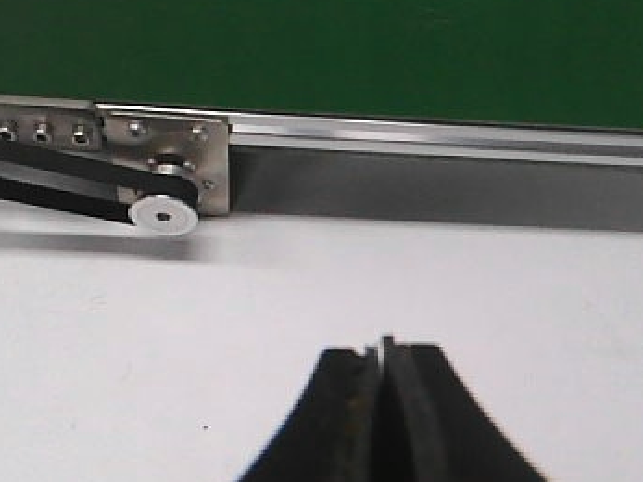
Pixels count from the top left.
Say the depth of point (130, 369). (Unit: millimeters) 379 mm
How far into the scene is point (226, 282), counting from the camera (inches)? 15.9 in
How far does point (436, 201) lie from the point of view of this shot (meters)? 0.433 m
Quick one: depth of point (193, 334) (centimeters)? 39.0 cm
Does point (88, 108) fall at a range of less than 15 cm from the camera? nope
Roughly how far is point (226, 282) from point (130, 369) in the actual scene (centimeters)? 5.5 cm
